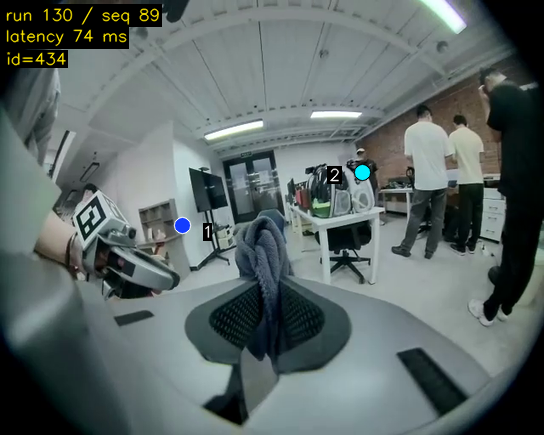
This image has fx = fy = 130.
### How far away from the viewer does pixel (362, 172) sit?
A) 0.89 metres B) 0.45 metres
A

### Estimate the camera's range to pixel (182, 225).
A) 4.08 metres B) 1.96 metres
B

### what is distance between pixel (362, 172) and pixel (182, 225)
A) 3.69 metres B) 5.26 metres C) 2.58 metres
C

